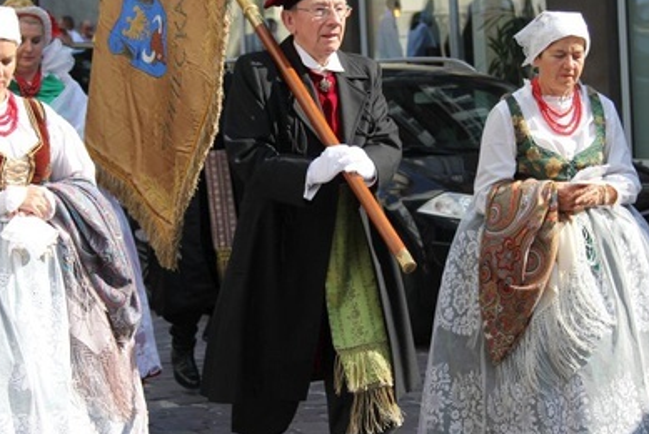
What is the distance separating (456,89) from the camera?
12.3 meters

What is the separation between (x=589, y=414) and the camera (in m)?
6.86

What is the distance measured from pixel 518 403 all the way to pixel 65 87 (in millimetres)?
2745

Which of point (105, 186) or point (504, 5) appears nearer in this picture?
point (105, 186)

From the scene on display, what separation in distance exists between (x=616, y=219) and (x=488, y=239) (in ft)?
1.53

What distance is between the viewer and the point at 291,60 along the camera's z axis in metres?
6.72

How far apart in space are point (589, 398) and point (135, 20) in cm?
224

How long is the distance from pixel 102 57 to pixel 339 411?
1.96m

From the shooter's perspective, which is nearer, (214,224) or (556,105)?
(556,105)

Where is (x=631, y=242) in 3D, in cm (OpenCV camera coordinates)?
(110, 9, 712)

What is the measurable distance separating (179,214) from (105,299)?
111cm

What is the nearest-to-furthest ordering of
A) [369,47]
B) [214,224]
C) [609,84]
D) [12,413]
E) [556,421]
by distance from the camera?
[12,413] → [556,421] → [214,224] → [609,84] → [369,47]

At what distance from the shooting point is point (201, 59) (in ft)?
23.7

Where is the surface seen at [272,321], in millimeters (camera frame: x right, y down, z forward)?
(-173, 349, 6640)

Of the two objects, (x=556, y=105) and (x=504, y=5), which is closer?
(x=556, y=105)

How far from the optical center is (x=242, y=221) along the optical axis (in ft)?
22.0

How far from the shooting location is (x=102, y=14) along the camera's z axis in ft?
25.6

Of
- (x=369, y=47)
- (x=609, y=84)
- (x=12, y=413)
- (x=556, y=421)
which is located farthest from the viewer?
(x=369, y=47)

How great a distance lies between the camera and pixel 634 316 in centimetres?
702

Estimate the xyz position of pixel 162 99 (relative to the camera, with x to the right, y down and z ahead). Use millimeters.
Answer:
(-610, -443, 7447)

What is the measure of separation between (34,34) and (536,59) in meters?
2.27

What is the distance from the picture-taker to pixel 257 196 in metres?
6.60

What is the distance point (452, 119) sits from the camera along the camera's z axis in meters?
12.0
